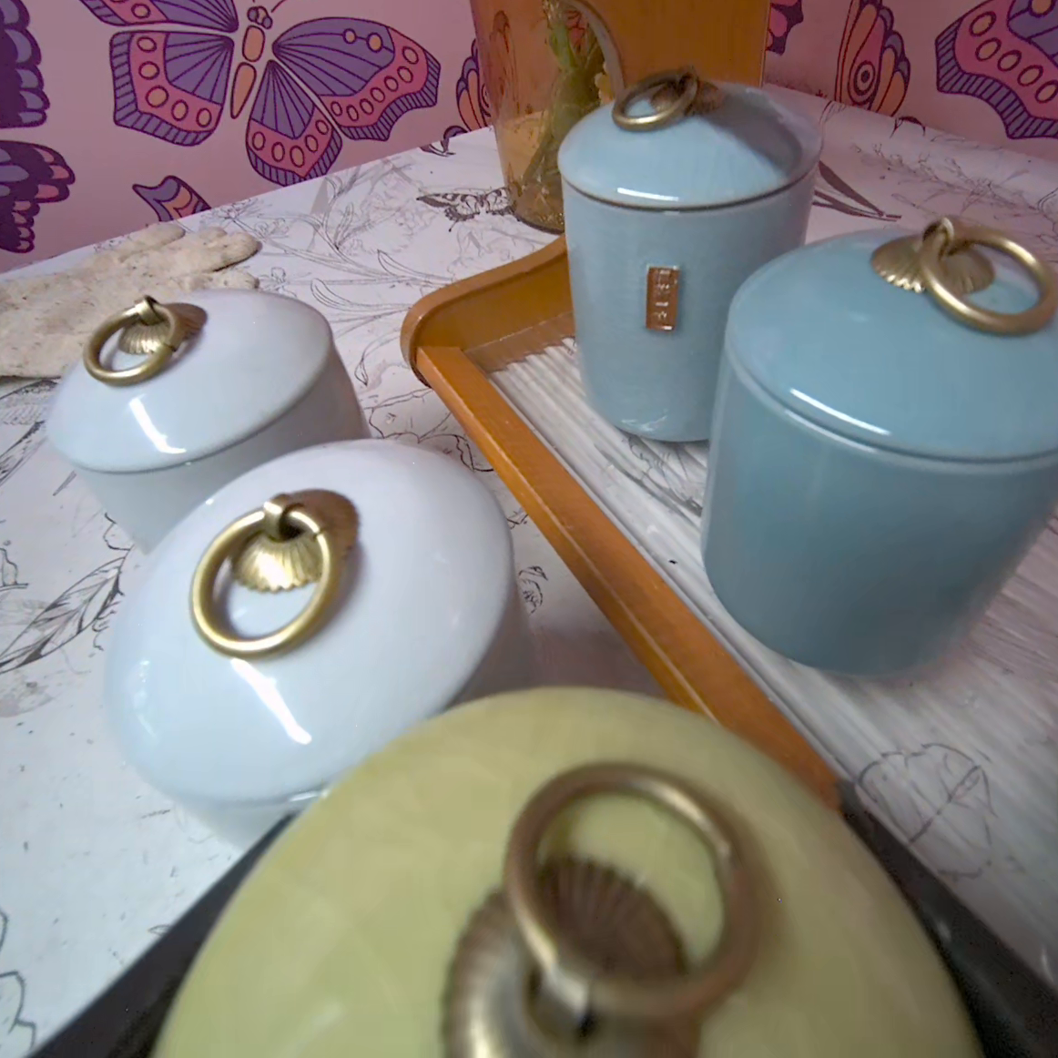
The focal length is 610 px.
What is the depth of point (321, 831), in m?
0.06
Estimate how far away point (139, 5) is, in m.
0.45
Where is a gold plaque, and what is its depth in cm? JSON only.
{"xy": [663, 274], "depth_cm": 18.1}
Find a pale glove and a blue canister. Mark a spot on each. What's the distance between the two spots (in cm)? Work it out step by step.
Pale glove: pixel (19, 327), depth ≈ 34.1 cm
Blue canister: pixel (924, 384), depth ≈ 10.9 cm
Difference across the image ≈ 37.7 cm
Depth difference = 34.1 - 10.9 = 23.2 cm
Distance = sqrt(difference across the image^2 + depth difference^2) = sqrt(37.7^2 + 23.2^2) = 44.3 cm
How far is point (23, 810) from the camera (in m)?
0.17
